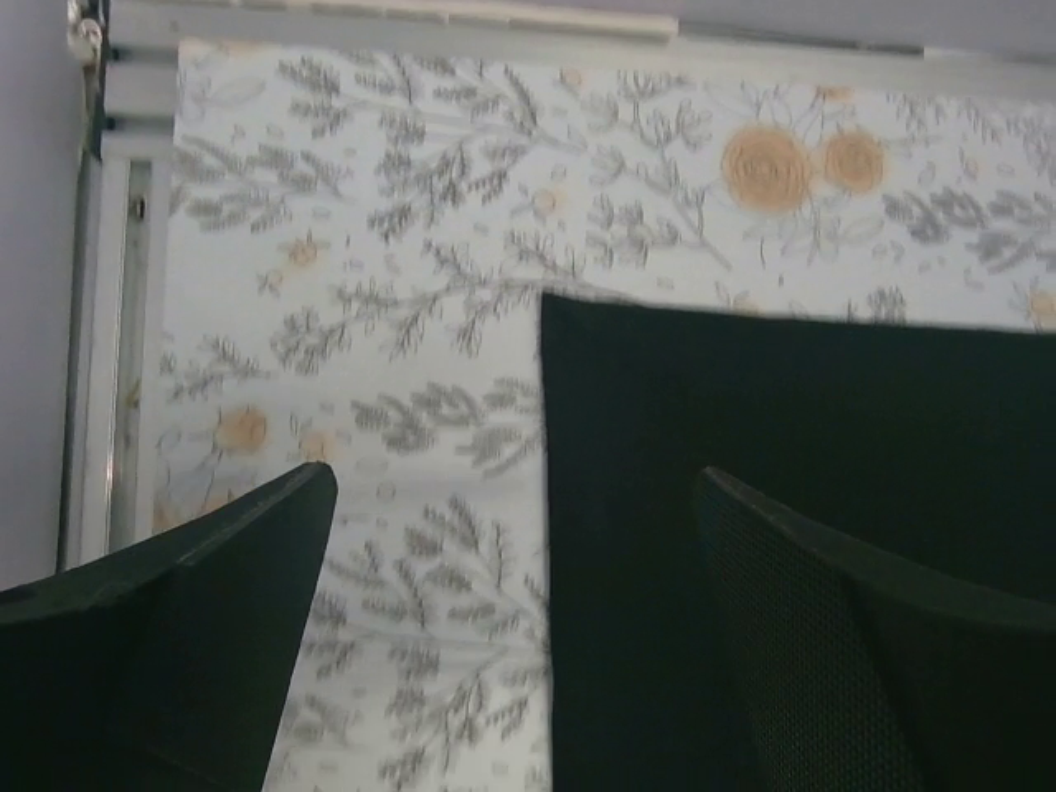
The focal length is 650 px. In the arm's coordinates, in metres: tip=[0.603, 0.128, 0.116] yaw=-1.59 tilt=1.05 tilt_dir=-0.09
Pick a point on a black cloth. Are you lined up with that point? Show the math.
Black cloth: at (903, 436)
Where the gripper would land if lowered vertically: (479, 491)
Error right in the picture ≈ 0.174 m
Error up in the picture ≈ 0.023 m
Picture right, in the arm's axes = (cos(yaw), sin(yaw)) = (cos(-1.59), sin(-1.59)) = (-0.019, -1.000)
Picture up, in the arm's axes = (-sin(yaw), cos(yaw)) = (1.000, -0.019)
Move = error right × picture right + error up × picture up = 0.174 × (-0.019, -1.000) + 0.023 × (1.000, -0.019) = (0.020, -0.174) m
New position = tip + move = (0.603, 0.128) + (0.020, -0.174) = (0.623, -0.046) m
Length of the move = √(0.020² + (-0.174)²) = 0.175 m
Lined up (within 0.02 m)? 0.175 ≥ 0.02, so no
